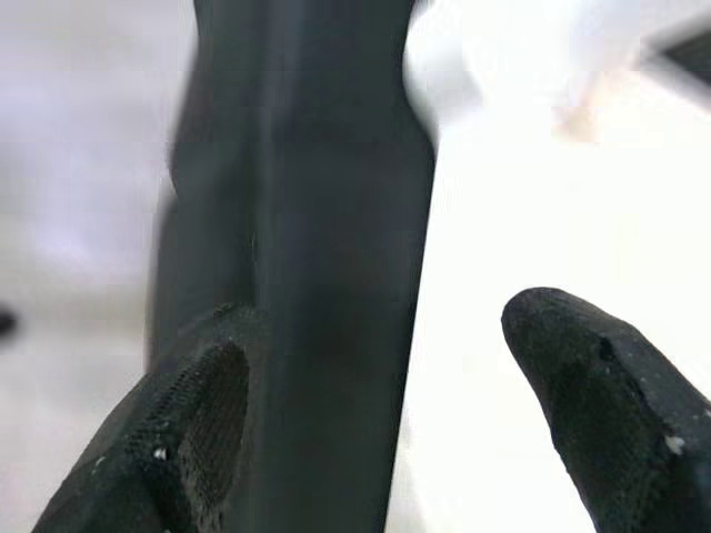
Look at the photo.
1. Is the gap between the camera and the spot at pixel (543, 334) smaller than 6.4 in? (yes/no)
yes
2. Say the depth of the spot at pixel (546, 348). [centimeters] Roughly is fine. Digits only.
9
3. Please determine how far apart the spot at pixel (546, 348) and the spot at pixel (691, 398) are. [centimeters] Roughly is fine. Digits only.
3
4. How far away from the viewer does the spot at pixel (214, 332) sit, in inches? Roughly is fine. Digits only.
3
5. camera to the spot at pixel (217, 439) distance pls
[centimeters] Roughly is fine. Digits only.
7
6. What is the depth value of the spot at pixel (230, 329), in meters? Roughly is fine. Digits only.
0.08
